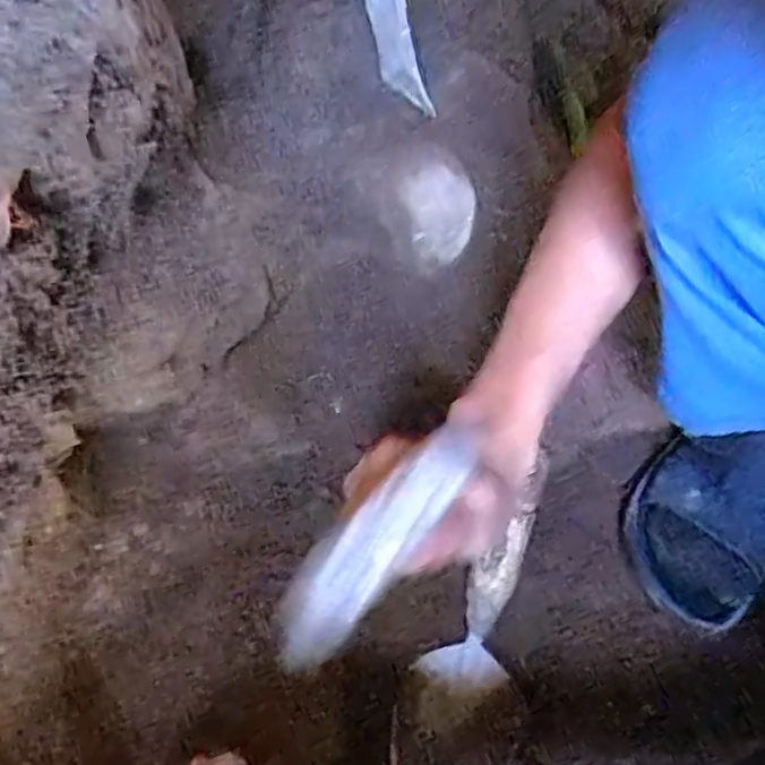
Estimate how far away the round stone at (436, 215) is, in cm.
57.1
